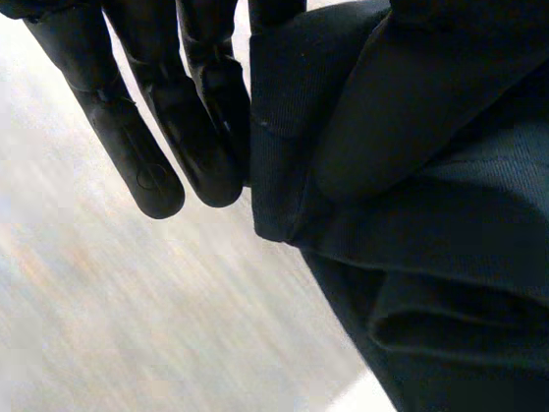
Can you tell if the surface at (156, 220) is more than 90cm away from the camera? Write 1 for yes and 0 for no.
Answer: 0
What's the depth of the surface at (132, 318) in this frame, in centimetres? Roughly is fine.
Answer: 52
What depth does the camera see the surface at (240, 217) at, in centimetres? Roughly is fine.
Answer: 58
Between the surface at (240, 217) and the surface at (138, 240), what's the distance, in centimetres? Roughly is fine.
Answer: 15
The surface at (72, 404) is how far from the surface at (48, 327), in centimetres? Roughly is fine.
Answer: 10
